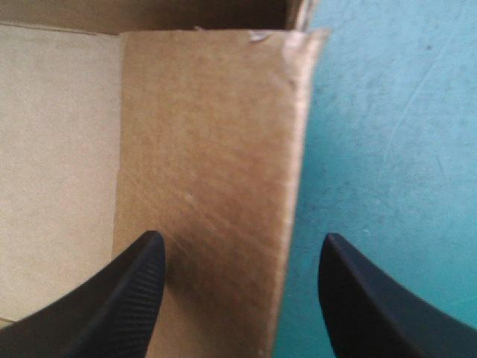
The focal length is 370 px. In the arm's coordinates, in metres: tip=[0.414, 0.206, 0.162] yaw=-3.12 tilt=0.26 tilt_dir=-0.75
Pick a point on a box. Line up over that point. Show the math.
Box: at (159, 122)
Spot straight below the gripper: (241, 258)
Gap right in the picture ~ -0.032 m
Gap up in the picture ~ 0.043 m
Picture right, in the arm's axes = (cos(yaw), sin(yaw)) = (cos(-3.12), sin(-3.12)) = (-1.000, -0.022)
Picture up, in the arm's axes = (-sin(yaw), cos(yaw)) = (0.022, -1.000)
Move = gap right * picture right + gap up * picture up = -0.032 * (-1.000, -0.022) + 0.043 * (0.022, -1.000) = (0.033, -0.042) m
Target = tip + move = (0.414, 0.206) + (0.033, -0.042) = (0.447, 0.164) m
Length of the move = sqrt(0.033**2 + (-0.042)**2) = 0.053 m
Already lined up (within 0.02 m)? 0.053 >= 0.02, so no
